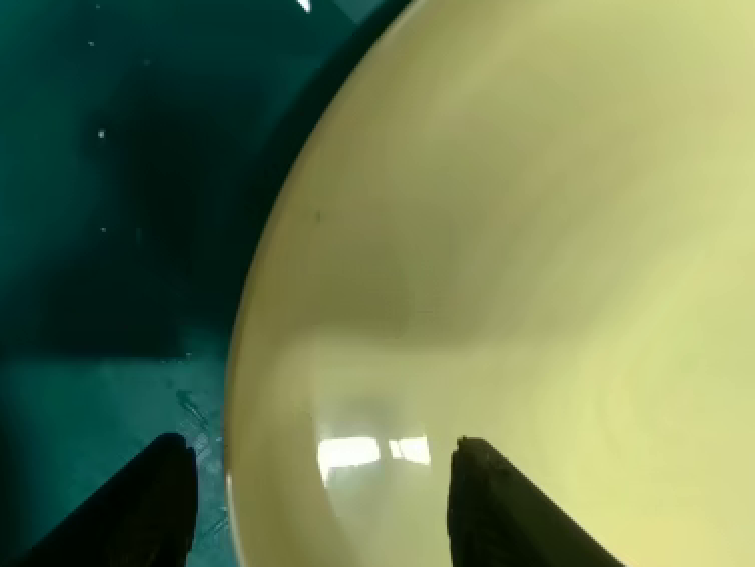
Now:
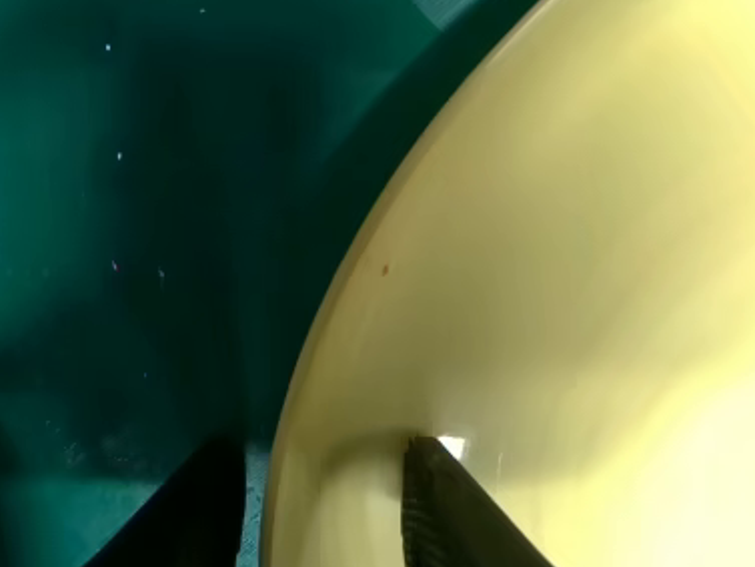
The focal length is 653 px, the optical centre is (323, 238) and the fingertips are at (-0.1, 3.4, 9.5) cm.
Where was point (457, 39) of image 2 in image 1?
[366, 30]
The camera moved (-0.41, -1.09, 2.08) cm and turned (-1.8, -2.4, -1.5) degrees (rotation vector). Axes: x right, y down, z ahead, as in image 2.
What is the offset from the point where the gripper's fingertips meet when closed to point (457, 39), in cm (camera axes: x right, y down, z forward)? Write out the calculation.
Same point in image 1: (366, 30)
Lens distortion: small
Without the rotation = (366, 30) rotated by (1.8, 2.4, 1.5) degrees = (400, 8)
Disparity in x = 400 - 457 = -57 px
Pixels from centre = 400 - 323 = 77 px
Depth = (focal length * move right - pixels from centre * move ahead) / disparity = (653 * (-0.41) - 77 * 2.08) / (-57) = (-267.73 - 160.16) / (-57) = -427.89 / (-57) = 7.5 cm
Right of the camera = (x - centre x) * depth / focal length = (457 - 323) * 7.5 / 653 = 1.5 cm
Down from the camera = (y - centre y) * depth / focal length = (39 - 238) * 7.5 / 653 = -2.3 cm
Offset = (right, down, depth) - fingertips = (1.5, -2.3, 7.5) - (-0.1, 3.4, 9.5) = (1.6, -5.7, -2.0) cm
Between the fingers? no
